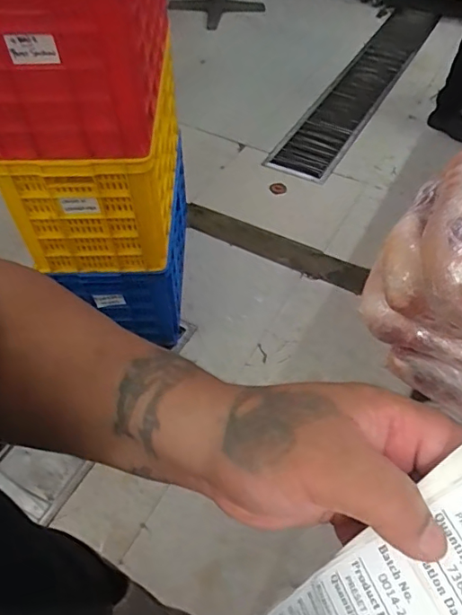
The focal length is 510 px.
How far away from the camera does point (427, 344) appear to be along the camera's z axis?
0.47m

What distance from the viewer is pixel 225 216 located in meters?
2.03

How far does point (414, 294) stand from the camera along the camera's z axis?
419mm

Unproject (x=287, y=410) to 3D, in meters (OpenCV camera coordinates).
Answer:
(0.024, 0.043, 0.218)

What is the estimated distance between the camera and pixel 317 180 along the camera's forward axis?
7.281 ft

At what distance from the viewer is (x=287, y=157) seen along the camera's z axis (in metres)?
2.26

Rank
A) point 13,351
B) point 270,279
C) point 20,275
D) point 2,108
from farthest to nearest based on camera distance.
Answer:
point 270,279 → point 2,108 → point 20,275 → point 13,351

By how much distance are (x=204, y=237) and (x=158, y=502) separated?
3.120 ft

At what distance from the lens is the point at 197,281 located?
1.85 metres

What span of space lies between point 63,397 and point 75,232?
987 millimetres

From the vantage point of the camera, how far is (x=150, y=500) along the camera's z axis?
1.35 metres

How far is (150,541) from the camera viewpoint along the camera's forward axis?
1.32m

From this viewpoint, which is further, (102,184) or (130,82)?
(102,184)

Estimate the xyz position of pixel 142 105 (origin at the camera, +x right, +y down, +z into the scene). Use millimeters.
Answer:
(-177, -405, 999)

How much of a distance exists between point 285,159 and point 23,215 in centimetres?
136.5

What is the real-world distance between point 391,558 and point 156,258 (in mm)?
1138

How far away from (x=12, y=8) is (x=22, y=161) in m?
0.32

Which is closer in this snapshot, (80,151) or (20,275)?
(20,275)

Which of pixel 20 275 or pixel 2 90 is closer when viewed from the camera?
pixel 20 275

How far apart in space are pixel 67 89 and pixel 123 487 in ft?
3.24

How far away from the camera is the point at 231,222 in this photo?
2.00 m

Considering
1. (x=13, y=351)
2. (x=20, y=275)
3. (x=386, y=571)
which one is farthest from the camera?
(x=20, y=275)

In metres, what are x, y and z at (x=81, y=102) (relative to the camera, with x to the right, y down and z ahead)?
(-0.277, -0.381, 0.926)
